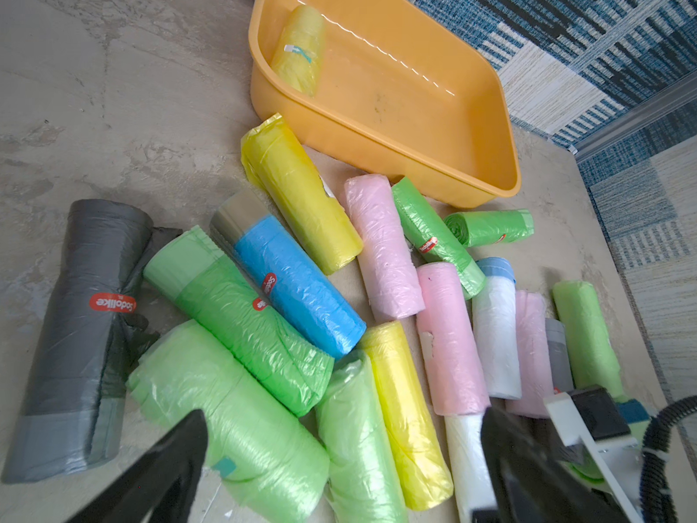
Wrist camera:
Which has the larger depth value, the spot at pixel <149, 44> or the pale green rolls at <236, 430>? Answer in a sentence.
Ranking the spot at pixel <149, 44> and the pale green rolls at <236, 430> by depth, the farther comes out as the spot at pixel <149, 44>.
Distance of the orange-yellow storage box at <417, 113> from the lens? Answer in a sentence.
Along the camera's viewing axis, the orange-yellow storage box at <417, 113> is 42.5 cm out.
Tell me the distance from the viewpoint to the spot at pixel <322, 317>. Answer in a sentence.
The depth of the spot at pixel <322, 317> is 22.6 cm.
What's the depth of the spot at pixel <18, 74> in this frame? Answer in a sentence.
The camera is separated from the spot at pixel <18, 74> by 21.5 cm.
